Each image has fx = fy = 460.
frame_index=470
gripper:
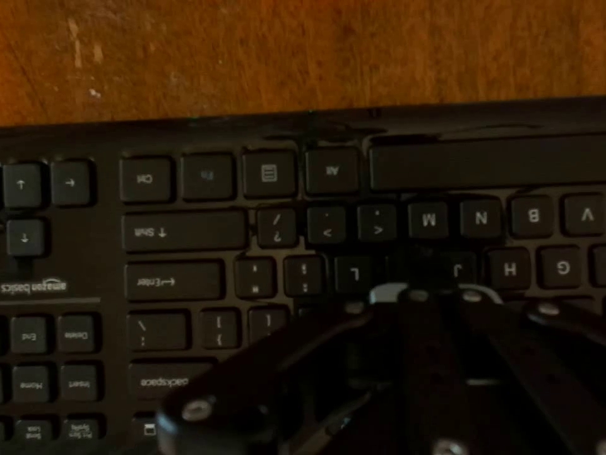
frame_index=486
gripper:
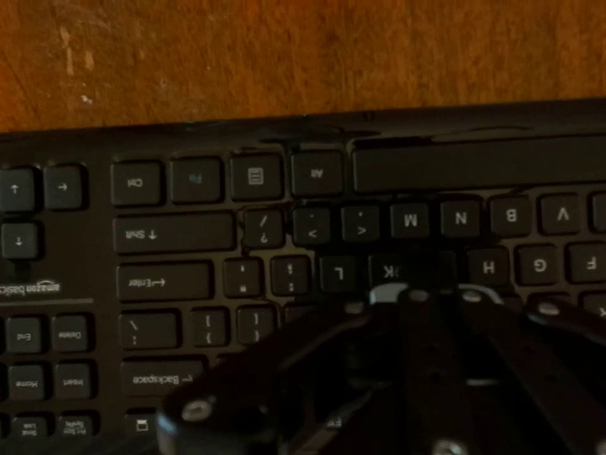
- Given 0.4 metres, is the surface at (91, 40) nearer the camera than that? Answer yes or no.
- yes
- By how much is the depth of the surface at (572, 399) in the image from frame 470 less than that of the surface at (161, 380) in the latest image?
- 0.108 metres
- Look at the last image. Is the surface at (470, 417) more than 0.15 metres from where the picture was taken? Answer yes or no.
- no
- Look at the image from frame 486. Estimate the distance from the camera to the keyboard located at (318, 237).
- 0.179 metres
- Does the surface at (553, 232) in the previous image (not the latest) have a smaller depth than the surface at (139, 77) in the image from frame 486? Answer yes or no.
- yes
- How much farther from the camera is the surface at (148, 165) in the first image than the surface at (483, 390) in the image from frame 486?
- 0.088 metres
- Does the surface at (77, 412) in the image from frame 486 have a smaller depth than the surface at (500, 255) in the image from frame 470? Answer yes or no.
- no
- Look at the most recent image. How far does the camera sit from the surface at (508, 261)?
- 0.171 metres
